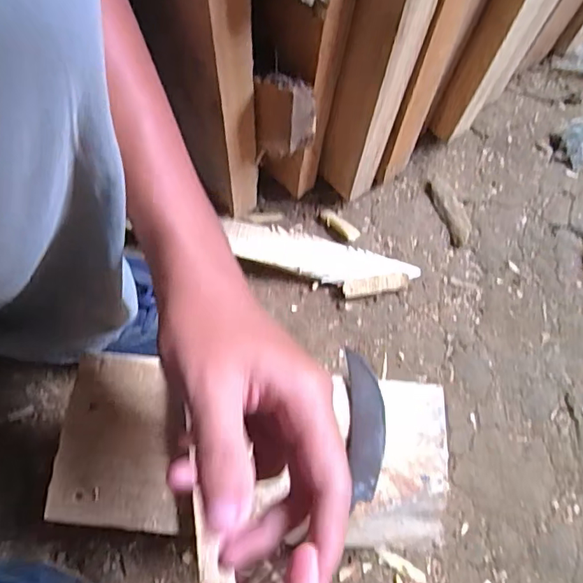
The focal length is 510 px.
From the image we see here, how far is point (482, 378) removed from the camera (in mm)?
496

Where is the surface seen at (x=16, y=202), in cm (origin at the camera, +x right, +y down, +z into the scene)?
(-8.3, -2.7, 15.4)

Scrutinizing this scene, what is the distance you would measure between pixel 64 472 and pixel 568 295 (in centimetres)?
48.7

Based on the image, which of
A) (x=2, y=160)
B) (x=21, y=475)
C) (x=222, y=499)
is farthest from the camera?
(x=21, y=475)

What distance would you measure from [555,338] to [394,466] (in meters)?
0.26

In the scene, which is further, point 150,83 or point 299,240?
point 299,240

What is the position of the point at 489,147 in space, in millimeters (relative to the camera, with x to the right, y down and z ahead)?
(223, -162, 566)

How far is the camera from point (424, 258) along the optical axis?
1.741 ft

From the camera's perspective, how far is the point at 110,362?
14.60 inches

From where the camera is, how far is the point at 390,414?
1.209ft

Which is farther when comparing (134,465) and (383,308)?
(383,308)

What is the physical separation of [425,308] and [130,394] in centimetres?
30.3

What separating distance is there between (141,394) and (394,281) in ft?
0.89

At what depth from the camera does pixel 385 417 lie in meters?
0.37

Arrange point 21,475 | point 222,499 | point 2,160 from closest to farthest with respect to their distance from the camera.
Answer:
point 2,160 < point 222,499 < point 21,475

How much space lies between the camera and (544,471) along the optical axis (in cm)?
47.1

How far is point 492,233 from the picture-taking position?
536 mm

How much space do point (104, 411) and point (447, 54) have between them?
0.39 meters

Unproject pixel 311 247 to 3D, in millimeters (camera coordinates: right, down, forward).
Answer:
(20, -44, 510)

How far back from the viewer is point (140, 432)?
0.36m

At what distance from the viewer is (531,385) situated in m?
0.49

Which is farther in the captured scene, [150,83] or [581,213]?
[581,213]

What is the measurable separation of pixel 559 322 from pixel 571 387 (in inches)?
2.58
